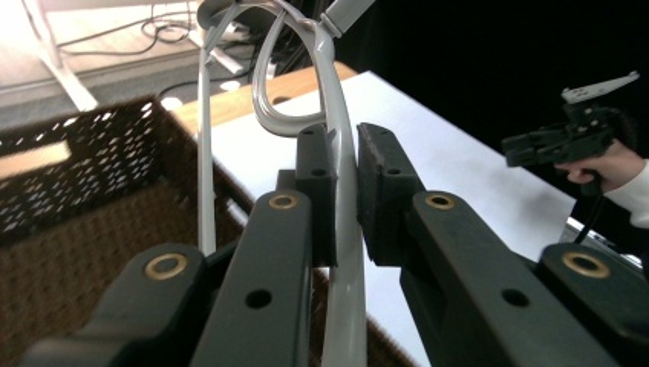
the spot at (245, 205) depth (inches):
11.7
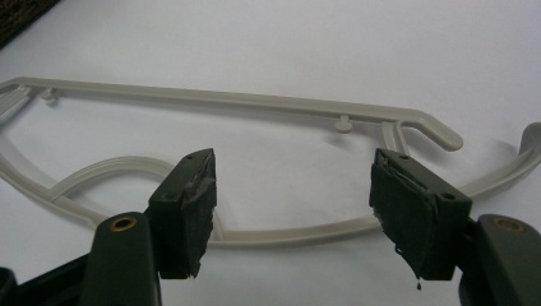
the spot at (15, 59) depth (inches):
10.0
